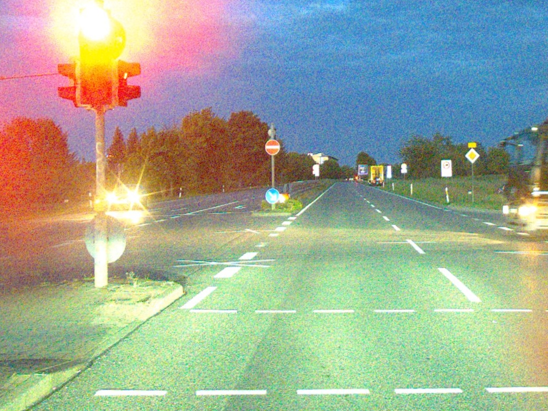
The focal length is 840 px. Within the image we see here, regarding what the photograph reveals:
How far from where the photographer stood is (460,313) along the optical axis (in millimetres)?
9563

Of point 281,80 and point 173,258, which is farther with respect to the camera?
point 281,80

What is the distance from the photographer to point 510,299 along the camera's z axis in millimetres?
10723

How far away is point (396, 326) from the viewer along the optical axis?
28.8ft

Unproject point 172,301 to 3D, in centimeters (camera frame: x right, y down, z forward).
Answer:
(-121, 110, 1039)

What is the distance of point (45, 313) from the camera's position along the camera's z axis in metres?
9.50

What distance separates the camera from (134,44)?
11.1m

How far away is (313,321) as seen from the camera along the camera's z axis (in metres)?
9.13

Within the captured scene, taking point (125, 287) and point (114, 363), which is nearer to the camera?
point (114, 363)

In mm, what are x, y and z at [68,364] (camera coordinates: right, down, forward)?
(-1659, 1231, 7083)

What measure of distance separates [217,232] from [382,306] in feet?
50.2

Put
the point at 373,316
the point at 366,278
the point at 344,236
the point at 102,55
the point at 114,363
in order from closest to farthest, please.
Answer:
the point at 114,363 → the point at 373,316 → the point at 102,55 → the point at 366,278 → the point at 344,236

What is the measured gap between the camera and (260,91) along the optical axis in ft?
115

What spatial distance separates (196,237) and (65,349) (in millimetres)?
15365

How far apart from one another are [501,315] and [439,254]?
25.5ft

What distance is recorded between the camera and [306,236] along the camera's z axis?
22.8 m

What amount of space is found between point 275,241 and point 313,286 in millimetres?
8814

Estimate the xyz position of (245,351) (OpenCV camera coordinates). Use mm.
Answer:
(-247, 1229, 7543)

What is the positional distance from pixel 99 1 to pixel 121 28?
412 millimetres

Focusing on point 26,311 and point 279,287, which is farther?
point 279,287

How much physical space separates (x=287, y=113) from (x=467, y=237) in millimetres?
14164

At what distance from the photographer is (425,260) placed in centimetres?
1594

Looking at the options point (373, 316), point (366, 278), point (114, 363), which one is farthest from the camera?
point (366, 278)
